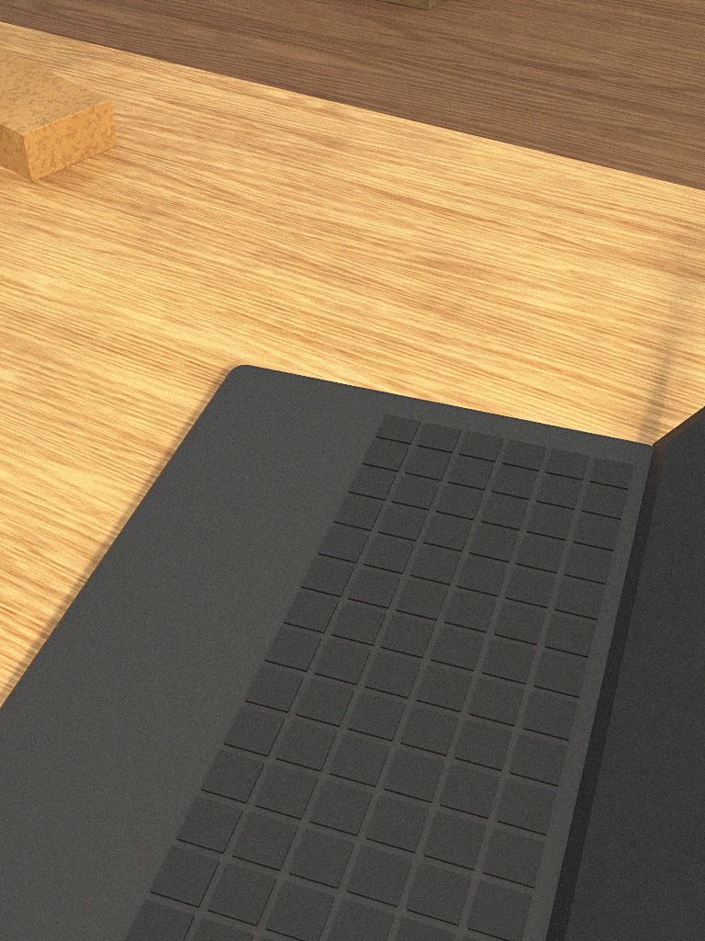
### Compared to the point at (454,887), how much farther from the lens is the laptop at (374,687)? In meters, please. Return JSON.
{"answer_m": 0.057}

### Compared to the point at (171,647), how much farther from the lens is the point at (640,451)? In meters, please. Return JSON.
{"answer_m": 0.081}

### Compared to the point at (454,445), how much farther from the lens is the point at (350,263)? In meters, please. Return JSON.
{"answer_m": 0.137}

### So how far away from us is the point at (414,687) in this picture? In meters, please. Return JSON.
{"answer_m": 0.420}

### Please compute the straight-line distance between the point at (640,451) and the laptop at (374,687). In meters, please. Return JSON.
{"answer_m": 0.175}

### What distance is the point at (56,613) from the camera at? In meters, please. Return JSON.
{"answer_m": 0.463}

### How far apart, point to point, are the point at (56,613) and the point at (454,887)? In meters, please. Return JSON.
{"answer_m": 0.192}

